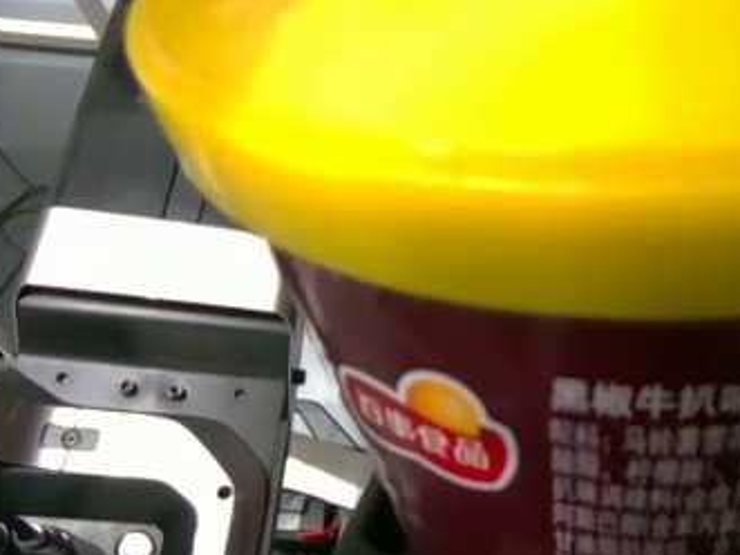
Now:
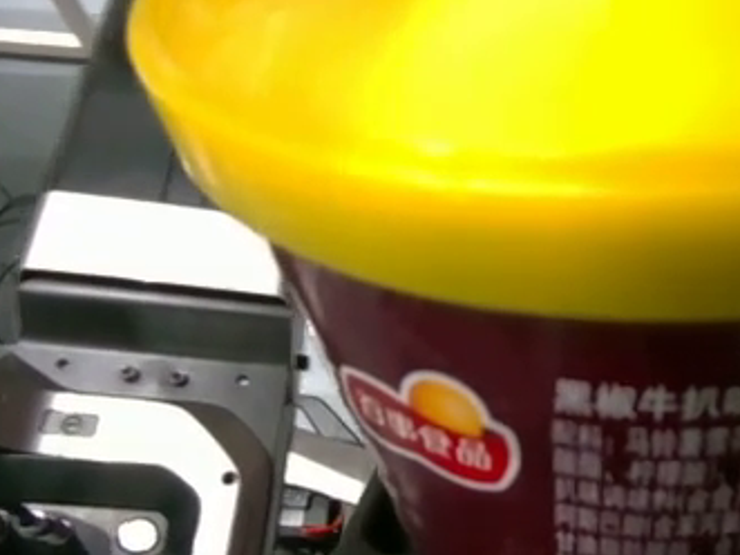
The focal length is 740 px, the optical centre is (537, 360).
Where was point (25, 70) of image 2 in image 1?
[45, 61]
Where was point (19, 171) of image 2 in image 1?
[38, 160]
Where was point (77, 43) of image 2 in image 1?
[93, 36]
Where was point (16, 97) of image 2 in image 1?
[36, 87]
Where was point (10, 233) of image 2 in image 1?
[30, 221]
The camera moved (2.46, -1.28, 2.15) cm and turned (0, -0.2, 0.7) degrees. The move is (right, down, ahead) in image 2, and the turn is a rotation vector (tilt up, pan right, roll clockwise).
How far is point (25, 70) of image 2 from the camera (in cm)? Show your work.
In image 1: (45, 61)
Lens distortion: small
Without the rotation = (45, 61) rotated by (0, 0.2, -0.7) degrees = (45, 68)
Shift in x = 45 - 25 = 20 px
Pixels from centre = 45 - 537 = -492 px
Depth = (focal length * move right - pixels from centre * move ahead) / shift = (740 * 2.46 - (-492) * 2.15) / 20 = (1820.4 - (-1057.8)) / 20 = 2878.2 / 20 = 143.9 cm
